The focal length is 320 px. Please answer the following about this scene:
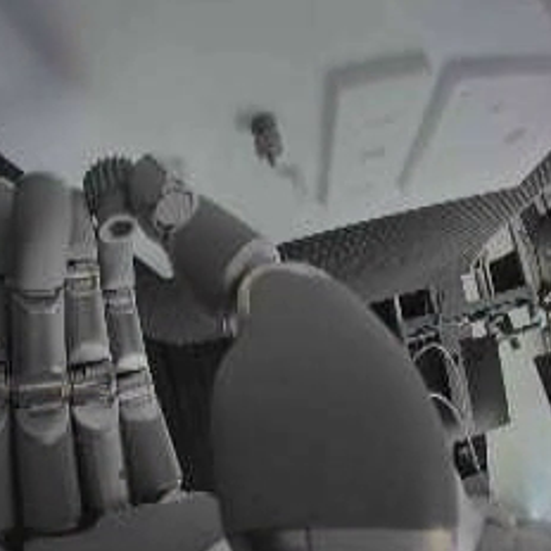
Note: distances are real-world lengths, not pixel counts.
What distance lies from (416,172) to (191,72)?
0.596 feet

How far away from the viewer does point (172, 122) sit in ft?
0.47

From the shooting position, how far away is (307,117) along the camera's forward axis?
0.17 m

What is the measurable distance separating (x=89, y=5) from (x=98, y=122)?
0.05 metres

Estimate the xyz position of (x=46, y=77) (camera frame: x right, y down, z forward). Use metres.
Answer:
(-0.086, -0.067, 0.098)

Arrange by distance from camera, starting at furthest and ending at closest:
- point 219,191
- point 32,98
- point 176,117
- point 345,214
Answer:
point 345,214 → point 219,191 → point 176,117 → point 32,98

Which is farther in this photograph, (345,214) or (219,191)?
(345,214)

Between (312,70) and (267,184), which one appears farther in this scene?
(267,184)

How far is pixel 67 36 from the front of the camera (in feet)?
0.29

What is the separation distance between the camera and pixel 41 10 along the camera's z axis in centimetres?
7.6

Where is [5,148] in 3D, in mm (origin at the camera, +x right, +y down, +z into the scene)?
(-128, -55, 117)

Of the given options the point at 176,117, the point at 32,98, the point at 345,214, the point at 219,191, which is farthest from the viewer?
the point at 345,214

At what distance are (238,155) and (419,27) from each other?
0.11 metres

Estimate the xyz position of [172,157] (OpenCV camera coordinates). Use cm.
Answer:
(-5.5, -5.3, 16.8)

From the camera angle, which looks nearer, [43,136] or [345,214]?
[43,136]

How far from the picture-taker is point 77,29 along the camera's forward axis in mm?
88

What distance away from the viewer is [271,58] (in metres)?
0.13

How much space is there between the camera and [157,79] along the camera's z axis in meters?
0.12

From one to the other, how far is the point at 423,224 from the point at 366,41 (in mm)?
258

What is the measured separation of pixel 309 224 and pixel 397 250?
181 millimetres

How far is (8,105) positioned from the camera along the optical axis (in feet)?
0.33

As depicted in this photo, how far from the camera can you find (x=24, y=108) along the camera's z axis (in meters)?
0.10

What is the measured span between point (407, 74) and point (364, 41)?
2.9cm
